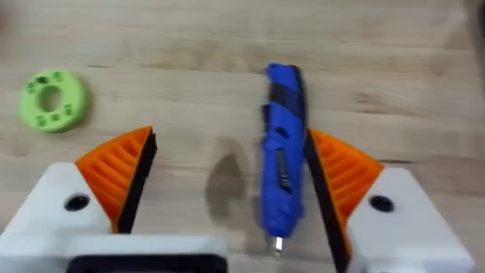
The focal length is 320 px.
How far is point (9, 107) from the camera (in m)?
0.45
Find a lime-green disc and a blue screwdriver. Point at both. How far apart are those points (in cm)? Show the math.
Lime-green disc: at (48, 120), depth ≈ 41.7 cm
Blue screwdriver: at (283, 111), depth ≈ 37.6 cm
Difference in the image plane ≈ 30.1 cm
Depth difference = 41.7 - 37.6 = 4.1 cm
Straight-line distance = √(difference in the image plane² + depth difference²) = √(30.1² + 4.1²) = 30.4 cm
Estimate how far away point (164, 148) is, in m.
0.42
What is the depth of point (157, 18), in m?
0.46
